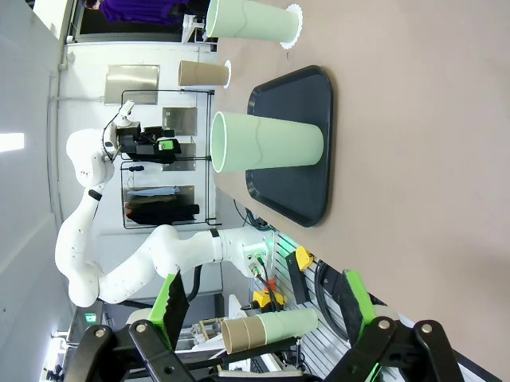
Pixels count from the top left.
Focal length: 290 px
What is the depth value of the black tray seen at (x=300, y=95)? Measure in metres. 0.483 metres
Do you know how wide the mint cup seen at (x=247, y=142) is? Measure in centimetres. 7.0 centimetres
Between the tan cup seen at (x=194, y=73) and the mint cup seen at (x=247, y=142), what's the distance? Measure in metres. 0.586 metres
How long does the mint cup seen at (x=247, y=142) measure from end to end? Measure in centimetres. 17.2 centimetres
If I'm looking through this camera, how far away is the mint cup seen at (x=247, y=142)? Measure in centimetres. 37.4 centimetres
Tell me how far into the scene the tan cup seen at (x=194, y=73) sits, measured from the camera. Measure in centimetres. 83.1 centimetres
